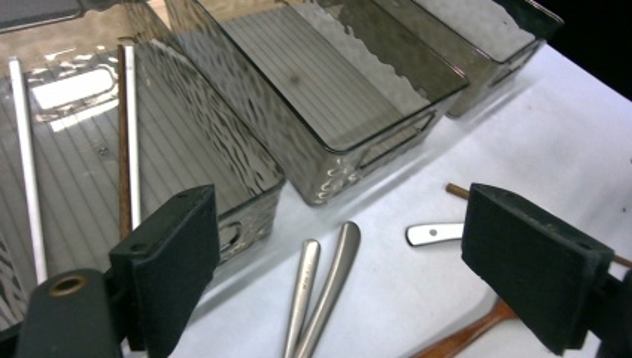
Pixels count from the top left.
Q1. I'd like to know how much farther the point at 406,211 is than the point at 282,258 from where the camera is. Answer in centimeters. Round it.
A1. 4

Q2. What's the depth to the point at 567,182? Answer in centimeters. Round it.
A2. 34

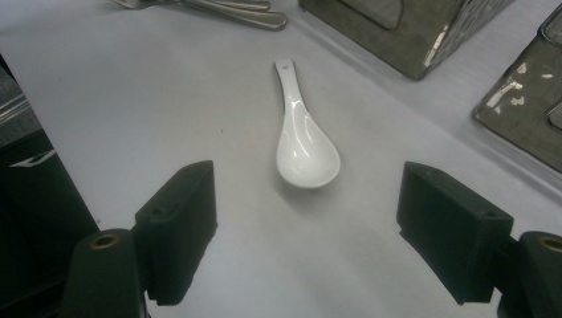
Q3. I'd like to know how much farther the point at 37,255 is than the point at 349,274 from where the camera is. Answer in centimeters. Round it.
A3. 6

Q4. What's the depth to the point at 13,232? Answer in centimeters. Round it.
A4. 24

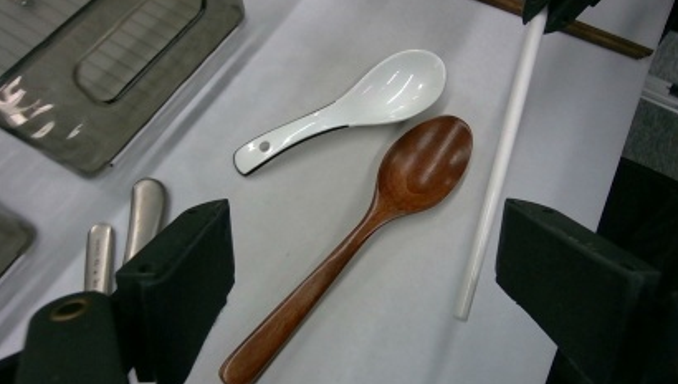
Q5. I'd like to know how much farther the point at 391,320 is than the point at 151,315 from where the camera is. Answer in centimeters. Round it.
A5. 12

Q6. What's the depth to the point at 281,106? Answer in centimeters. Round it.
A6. 22

